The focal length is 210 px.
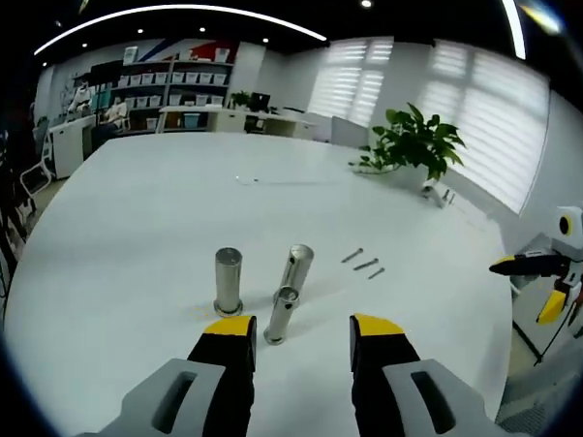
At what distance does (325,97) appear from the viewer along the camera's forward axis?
11.240 ft

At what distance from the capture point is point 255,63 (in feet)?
13.23

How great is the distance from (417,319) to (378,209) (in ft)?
1.00

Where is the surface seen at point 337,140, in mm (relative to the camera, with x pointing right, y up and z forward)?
(310, 532, 1312)

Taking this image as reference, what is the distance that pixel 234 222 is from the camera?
0.937ft

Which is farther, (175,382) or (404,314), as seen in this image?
(404,314)

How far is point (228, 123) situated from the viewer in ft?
7.96

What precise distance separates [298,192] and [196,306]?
0.32m

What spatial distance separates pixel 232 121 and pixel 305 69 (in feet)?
9.16

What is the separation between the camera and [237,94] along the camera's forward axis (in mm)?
2665

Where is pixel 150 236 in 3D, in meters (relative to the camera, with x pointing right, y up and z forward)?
(-0.178, -0.021, 0.214)

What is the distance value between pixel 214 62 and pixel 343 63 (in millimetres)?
2819

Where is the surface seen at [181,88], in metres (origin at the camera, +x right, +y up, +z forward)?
(-2.498, 2.949, 3.464)

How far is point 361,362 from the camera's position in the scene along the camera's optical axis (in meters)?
0.06

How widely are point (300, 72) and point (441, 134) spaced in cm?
460.0

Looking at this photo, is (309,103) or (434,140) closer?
(434,140)

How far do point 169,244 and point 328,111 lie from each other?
3.88 metres

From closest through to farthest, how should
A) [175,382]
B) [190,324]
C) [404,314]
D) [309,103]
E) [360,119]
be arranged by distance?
[175,382] < [190,324] < [404,314] < [360,119] < [309,103]

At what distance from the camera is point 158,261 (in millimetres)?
189

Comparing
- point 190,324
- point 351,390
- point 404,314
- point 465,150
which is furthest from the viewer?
point 465,150

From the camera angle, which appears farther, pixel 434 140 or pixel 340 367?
pixel 434 140

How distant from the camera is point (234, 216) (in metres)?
0.30

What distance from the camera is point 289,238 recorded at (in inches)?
11.10
